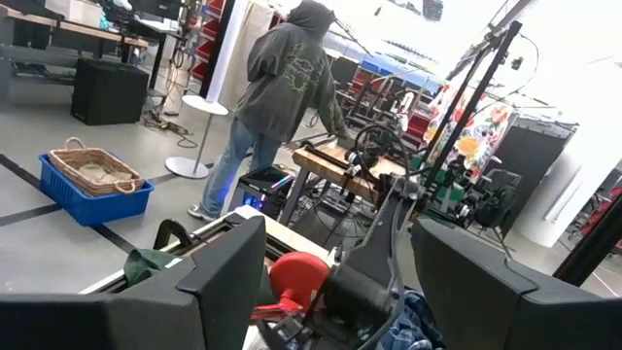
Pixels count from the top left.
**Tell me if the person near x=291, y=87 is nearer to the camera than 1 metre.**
No.

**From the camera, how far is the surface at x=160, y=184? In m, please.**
Roughly 2.6 metres.

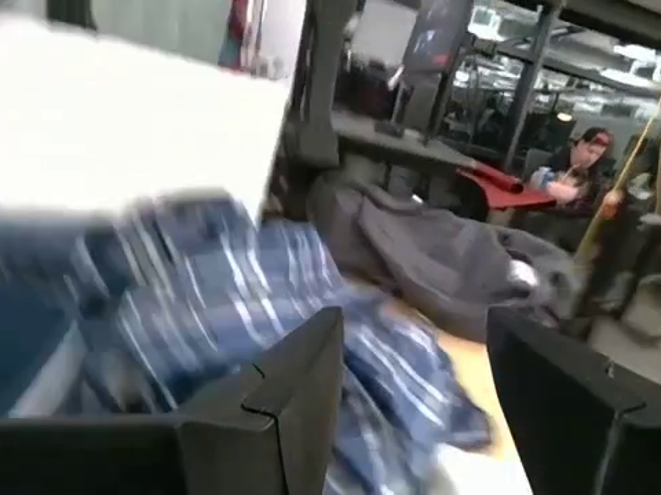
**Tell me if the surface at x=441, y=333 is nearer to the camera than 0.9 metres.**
Yes.

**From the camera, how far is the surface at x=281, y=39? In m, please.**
Roughly 2.8 metres.

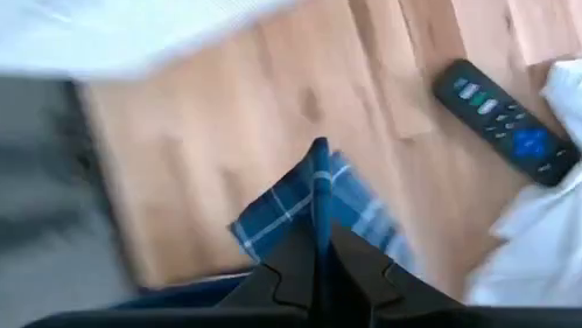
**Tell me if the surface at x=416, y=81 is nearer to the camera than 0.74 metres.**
Yes.

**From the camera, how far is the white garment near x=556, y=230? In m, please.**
Roughly 0.3 metres.

